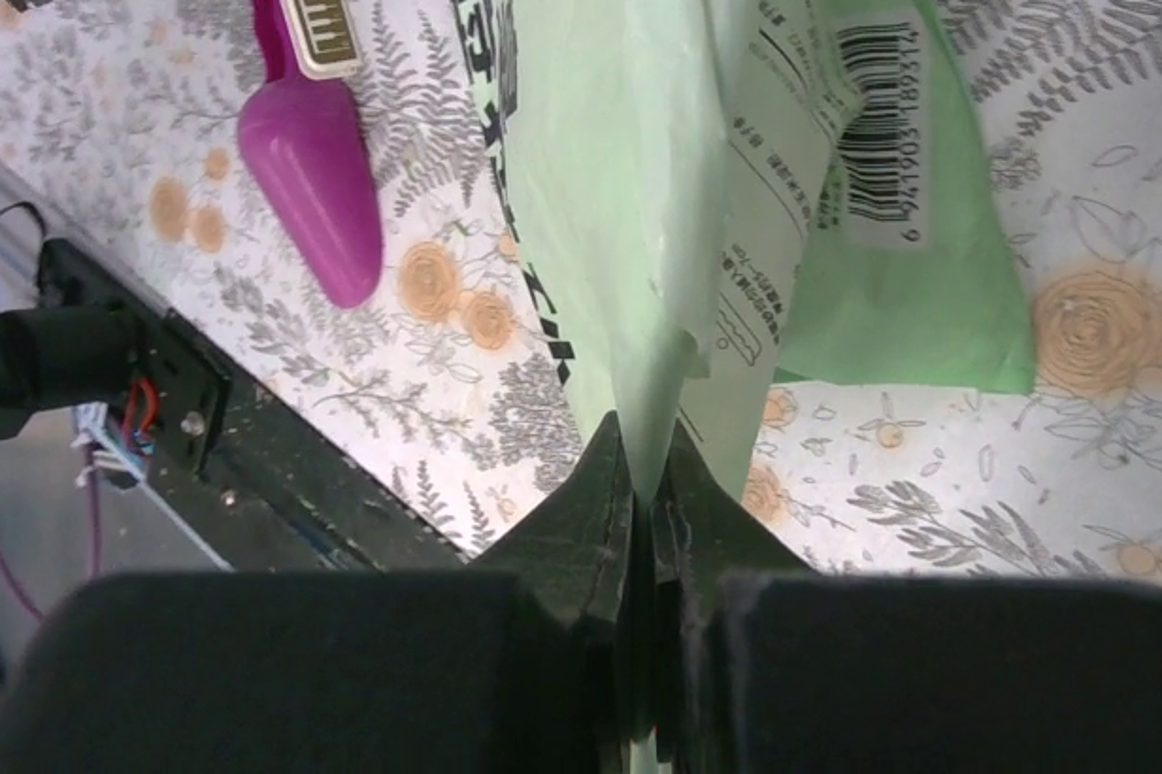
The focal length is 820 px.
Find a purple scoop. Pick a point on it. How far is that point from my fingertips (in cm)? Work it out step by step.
Where the fingertips would meet: at (646, 431), depth ≈ 14.9 cm
Purple scoop: at (300, 146), depth ≈ 38.9 cm
Forward = object depth − fingertip depth = 38.9 − 14.9 = 24.0 cm
Right of the fingertips ≈ -16.7 cm
Down from the fingertips ≈ -10.6 cm
Total distance = √(forward² + right² + down²) = √(24.0² + (-16.7)² + (-10.6)²) = 31.1 cm
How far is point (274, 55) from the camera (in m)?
0.41
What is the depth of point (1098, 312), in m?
0.27
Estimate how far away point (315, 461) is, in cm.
45.6
